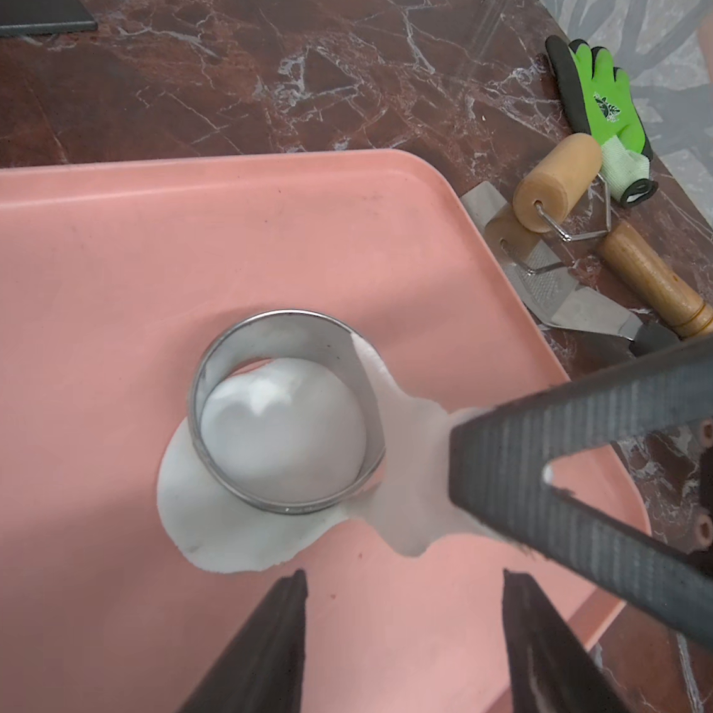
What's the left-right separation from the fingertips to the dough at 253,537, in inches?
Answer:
Left by 2.2in
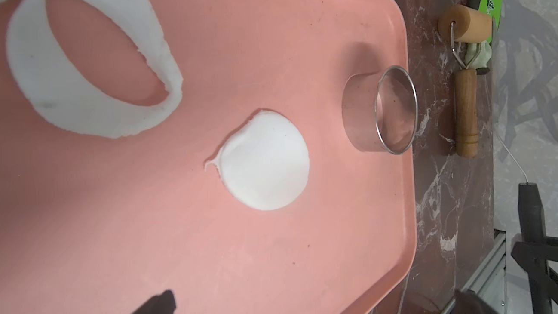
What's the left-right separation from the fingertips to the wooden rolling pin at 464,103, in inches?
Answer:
Right by 8.4in
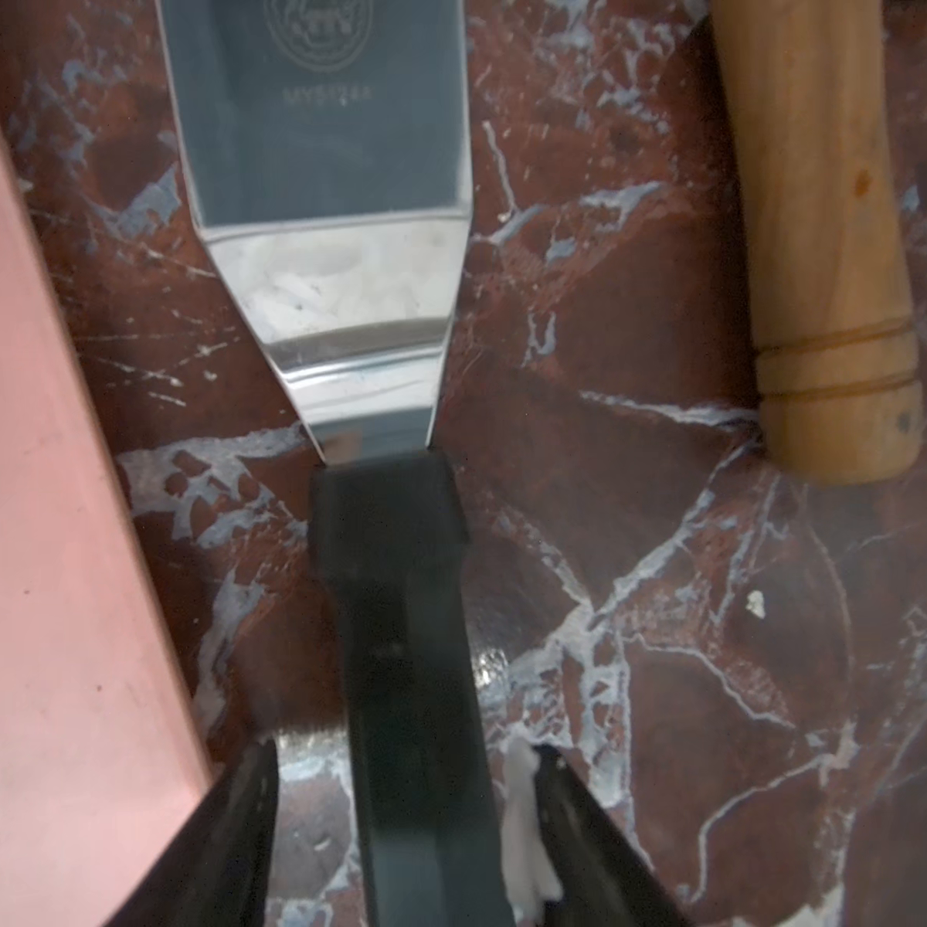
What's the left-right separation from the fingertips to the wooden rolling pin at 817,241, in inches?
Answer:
Right by 3.5in
